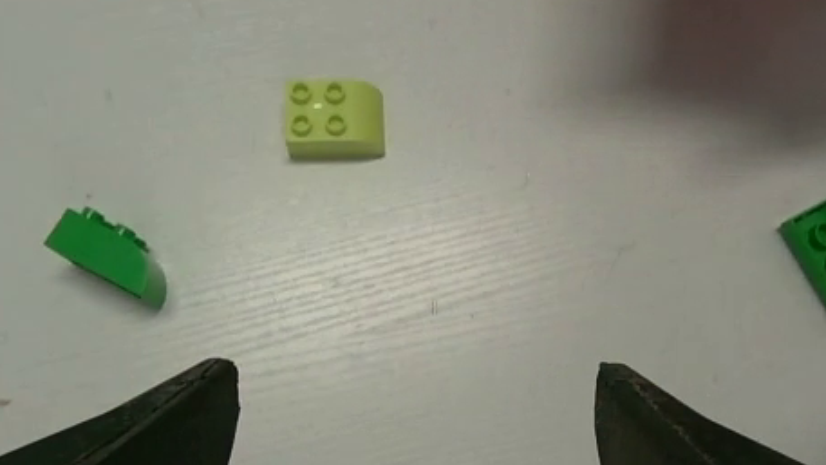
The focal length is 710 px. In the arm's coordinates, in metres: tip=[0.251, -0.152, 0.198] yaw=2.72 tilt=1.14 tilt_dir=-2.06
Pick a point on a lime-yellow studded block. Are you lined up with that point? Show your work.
Lime-yellow studded block: at (333, 118)
Going straight down, the gripper lands at: (372, 432)
Offset right in the picture ≈ -0.024 m
Offset up in the picture ≈ 0.143 m
Picture right, in the arm's axes = (cos(yaw), sin(yaw)) = (cos(2.72), sin(2.72)) = (-0.912, 0.409)
Picture up, in the arm's axes = (-sin(yaw), cos(yaw)) = (-0.409, -0.912)
Move = offset right × picture right + offset up × picture up = -0.024 × (-0.912, 0.409) + 0.143 × (-0.409, -0.912) = (-0.037, -0.140) m
Target = tip + move = (0.251, -0.152) + (-0.037, -0.140) = (0.214, -0.292) m
Distance to move = √((-0.037)² + (-0.140)²) = 0.145 m
Lined up (within 0.02 m)? 0.145 ≥ 0.02, so no
